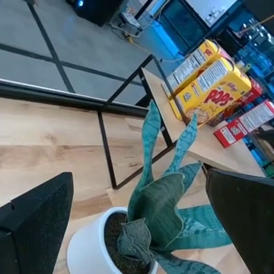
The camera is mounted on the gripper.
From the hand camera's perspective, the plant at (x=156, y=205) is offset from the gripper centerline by 82 mm down.
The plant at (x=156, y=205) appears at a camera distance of 230 mm.
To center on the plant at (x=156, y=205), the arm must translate right.
